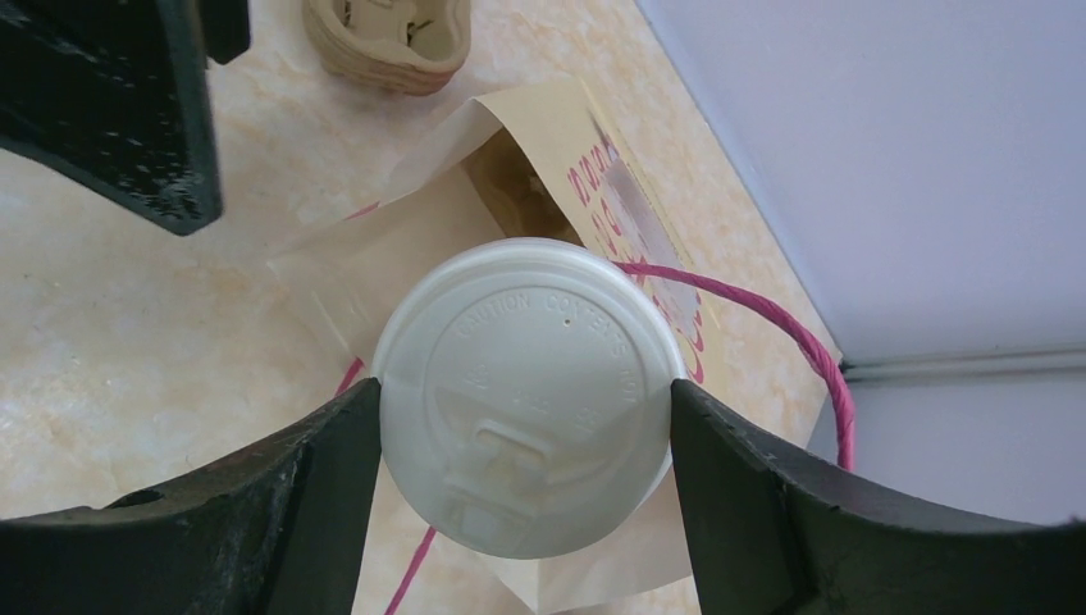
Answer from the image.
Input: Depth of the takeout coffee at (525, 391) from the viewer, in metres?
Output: Roughly 0.143 metres
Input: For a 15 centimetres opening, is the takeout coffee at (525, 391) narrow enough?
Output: Yes
